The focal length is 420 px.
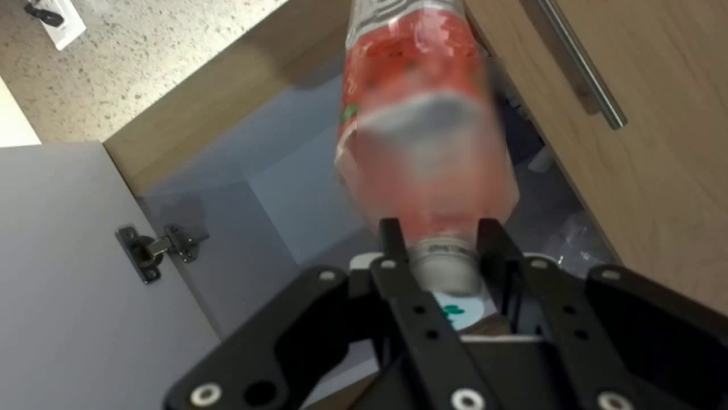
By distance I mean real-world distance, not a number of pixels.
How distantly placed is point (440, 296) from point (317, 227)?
562 mm

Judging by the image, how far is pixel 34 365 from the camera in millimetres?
293

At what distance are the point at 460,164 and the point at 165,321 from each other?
13.79 inches

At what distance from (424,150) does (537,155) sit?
12.84 inches

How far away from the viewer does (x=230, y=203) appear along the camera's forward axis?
0.62 m

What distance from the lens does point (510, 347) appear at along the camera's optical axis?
94 millimetres

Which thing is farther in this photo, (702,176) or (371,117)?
(702,176)

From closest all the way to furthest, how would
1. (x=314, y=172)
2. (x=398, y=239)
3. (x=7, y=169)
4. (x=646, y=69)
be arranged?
(x=398, y=239) → (x=646, y=69) → (x=7, y=169) → (x=314, y=172)

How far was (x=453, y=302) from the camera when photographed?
0.15m

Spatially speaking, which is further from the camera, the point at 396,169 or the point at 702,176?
the point at 702,176

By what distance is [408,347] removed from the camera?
3.33 inches

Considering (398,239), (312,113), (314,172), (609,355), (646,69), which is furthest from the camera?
(314,172)

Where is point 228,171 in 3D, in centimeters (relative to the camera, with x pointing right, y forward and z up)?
(-18.7, 56.4, 4.7)

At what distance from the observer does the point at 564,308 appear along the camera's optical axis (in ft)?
0.32

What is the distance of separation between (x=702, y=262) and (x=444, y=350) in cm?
29.8

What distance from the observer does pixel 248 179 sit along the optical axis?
68.9cm

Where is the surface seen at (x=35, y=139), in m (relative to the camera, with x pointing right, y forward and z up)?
(-0.608, 0.767, 0.121)

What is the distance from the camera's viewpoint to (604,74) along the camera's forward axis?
28.2cm

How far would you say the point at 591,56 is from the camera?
0.928 ft

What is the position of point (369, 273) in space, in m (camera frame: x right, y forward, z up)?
(0.001, 0.130, -0.021)

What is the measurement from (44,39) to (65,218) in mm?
575

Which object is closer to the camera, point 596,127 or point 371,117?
point 371,117

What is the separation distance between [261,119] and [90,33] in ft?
1.67
